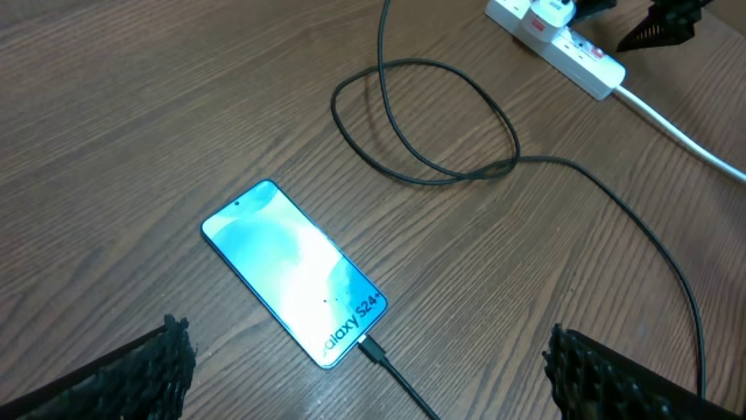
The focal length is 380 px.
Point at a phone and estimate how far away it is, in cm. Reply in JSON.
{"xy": [328, 303], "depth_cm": 30.5}
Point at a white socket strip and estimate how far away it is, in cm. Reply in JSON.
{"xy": [591, 69], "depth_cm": 48.7}
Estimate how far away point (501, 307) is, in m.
0.34
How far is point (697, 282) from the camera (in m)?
0.40
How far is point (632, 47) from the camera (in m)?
0.52
